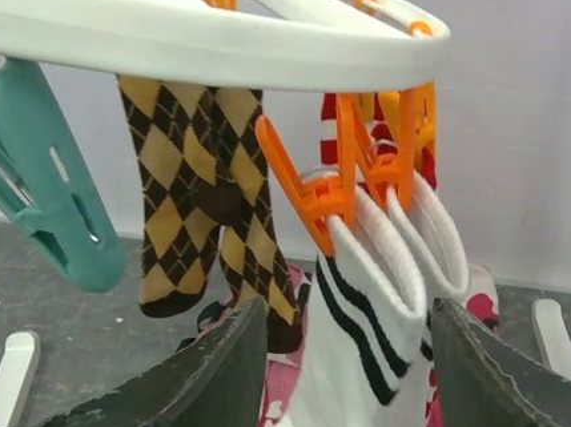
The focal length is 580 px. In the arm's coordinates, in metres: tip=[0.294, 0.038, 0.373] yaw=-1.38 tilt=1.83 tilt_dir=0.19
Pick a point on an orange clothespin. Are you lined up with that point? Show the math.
Orange clothespin: at (321, 196)
Spot straight below the gripper: below the picture
Offset right in the picture ≈ -0.010 m
Offset up in the picture ≈ 0.059 m
Picture right, in the arm's axes = (cos(yaw), sin(yaw)) = (cos(-1.38), sin(-1.38)) = (0.190, -0.982)
Picture up, in the arm's axes = (-sin(yaw), cos(yaw)) = (0.982, 0.190)
Move = offset right × picture right + offset up × picture up = -0.010 × (0.190, -0.982) + 0.059 × (0.982, 0.190) = (0.056, 0.021) m
New position = tip + move = (0.294, 0.038) + (0.056, 0.021) = (0.350, 0.059) m
Distance to move = √(0.056² + 0.021²) = 0.060 m
Lined up (within 0.02 m)? 0.060 ≥ 0.02, so no
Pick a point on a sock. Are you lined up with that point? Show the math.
Sock: at (368, 302)
Spot straight below the gripper: below the picture
Offset right in the picture ≈ 0.006 m
Offset up in the picture ≈ 0.038 m
Picture right, in the arm's axes = (cos(yaw), sin(yaw)) = (cos(-1.38), sin(-1.38)) = (0.190, -0.982)
Picture up, in the arm's axes = (-sin(yaw), cos(yaw)) = (0.982, 0.190)
Move = offset right × picture right + offset up × picture up = 0.006 × (0.190, -0.982) + 0.038 × (0.982, 0.190) = (0.038, 0.001) m
New position = tip + move = (0.294, 0.038) + (0.038, 0.001) = (0.332, 0.039) m
Distance to move = √(0.038² + 0.001²) = 0.038 m
Lined up (within 0.02 m)? 0.038 ≥ 0.02, so no
